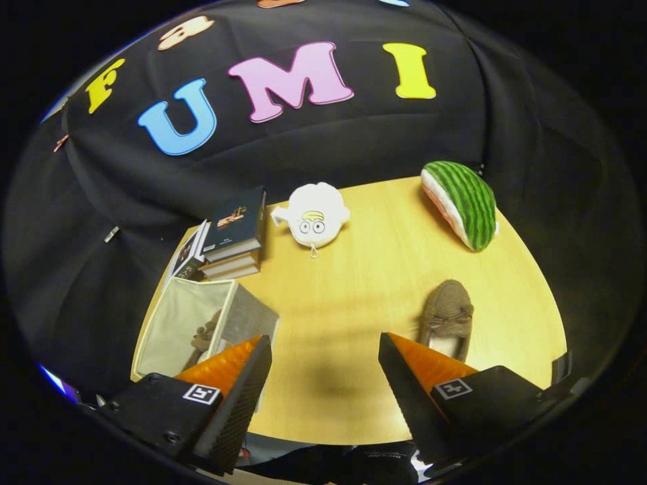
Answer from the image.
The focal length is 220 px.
The distance between the lens and the worktop at column 347, row 296 is 436 millimetres.
The camera is separated from the surface at column 231, row 250 by 494 millimetres.
Relative to the camera, the surface at column 302, row 104 sits at a depth of 584 millimetres.
The surface at column 171, row 369 and the worktop at column 347, row 296 sit about 429 millimetres from each other.
